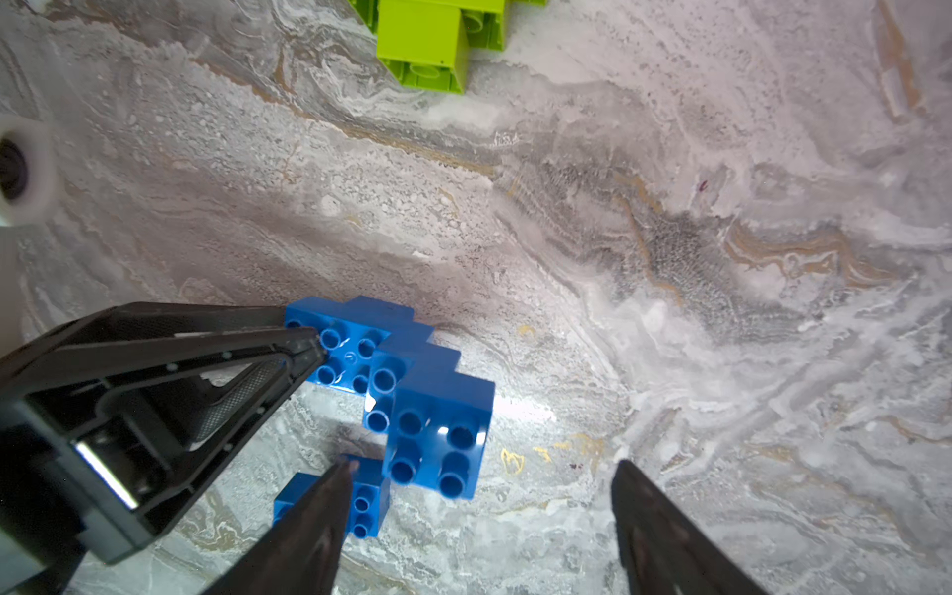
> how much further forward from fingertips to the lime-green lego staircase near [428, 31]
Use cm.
9.3 centimeters.
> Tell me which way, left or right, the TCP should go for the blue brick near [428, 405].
Left.
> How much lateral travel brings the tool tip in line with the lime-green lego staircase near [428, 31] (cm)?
2.0 centimeters left.
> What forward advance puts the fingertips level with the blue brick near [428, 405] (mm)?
15 millimeters.
